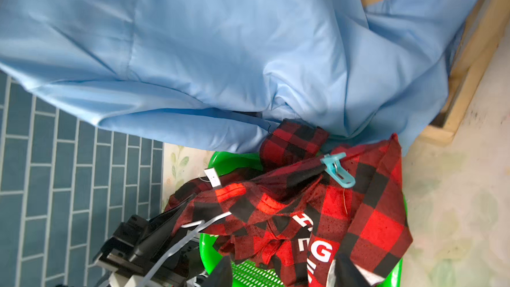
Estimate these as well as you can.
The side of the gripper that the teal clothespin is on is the right.
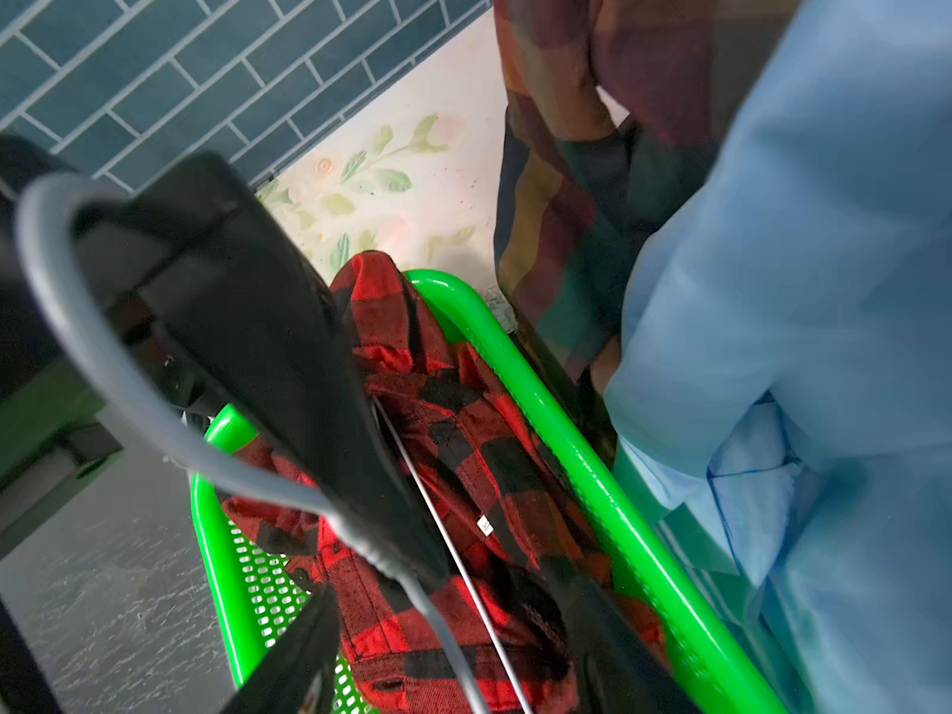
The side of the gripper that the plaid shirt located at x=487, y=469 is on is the right.
